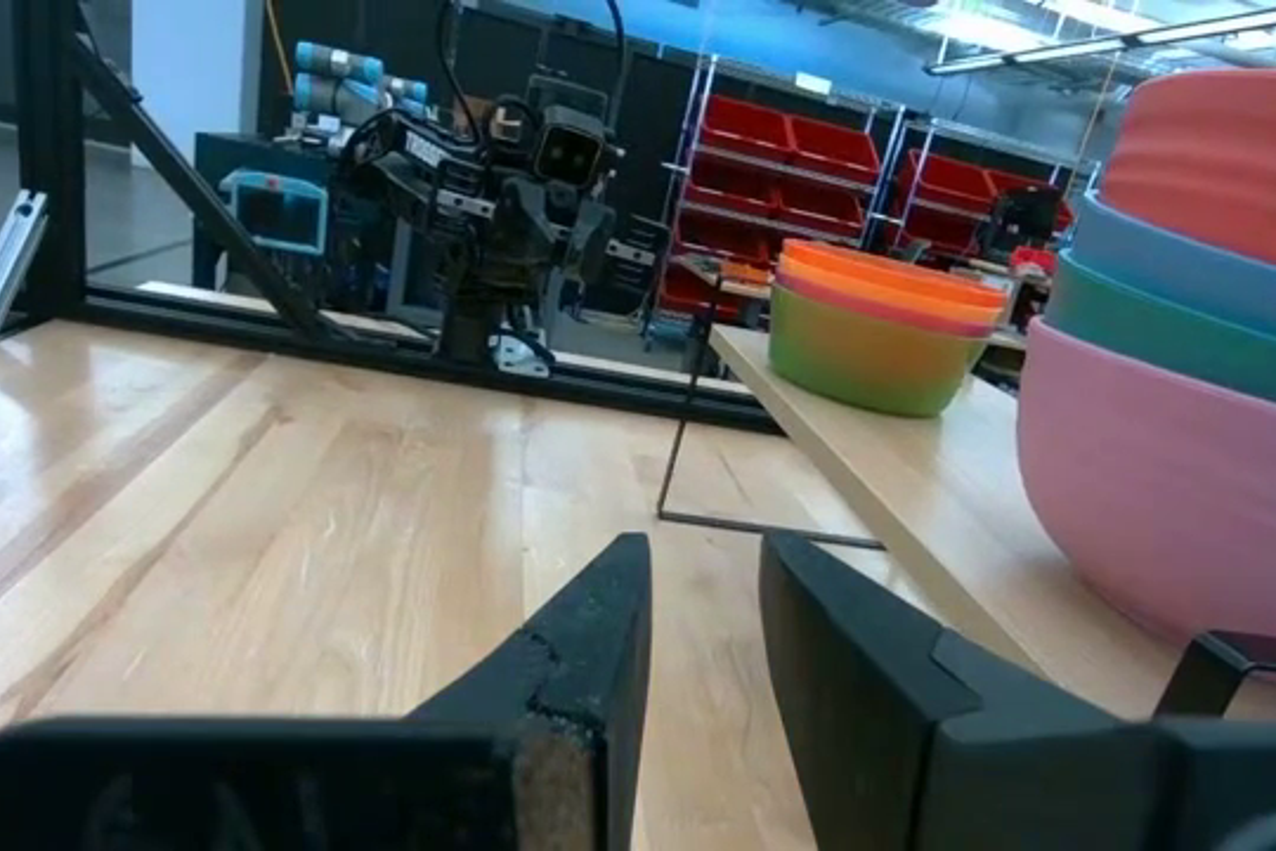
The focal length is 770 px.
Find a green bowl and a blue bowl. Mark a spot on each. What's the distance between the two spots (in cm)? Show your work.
Green bowl: pixel (1177, 339), depth ≈ 17.3 cm
Blue bowl: pixel (1263, 296), depth ≈ 15.9 cm
Difference across the image ≈ 1.1 cm
Depth difference = 17.3 − 15.9 = 1.4 cm
Distance = √(difference across the image² + depth difference²) = √(1.1² + 1.4²) = 1.8 cm
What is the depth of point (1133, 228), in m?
0.18
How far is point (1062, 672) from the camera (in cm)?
18.2
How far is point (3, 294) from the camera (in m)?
0.60
